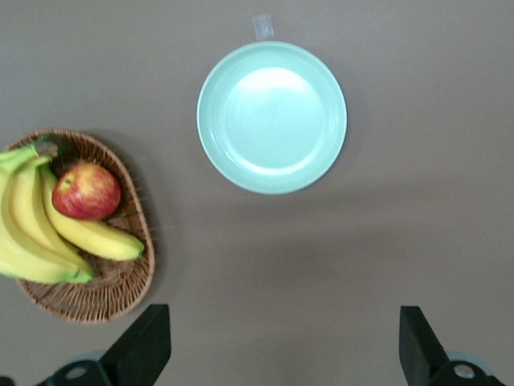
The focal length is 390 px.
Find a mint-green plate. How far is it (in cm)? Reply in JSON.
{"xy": [271, 116], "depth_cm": 53.5}
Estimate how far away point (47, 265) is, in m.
0.470
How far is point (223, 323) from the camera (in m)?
0.589
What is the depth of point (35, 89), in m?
0.533
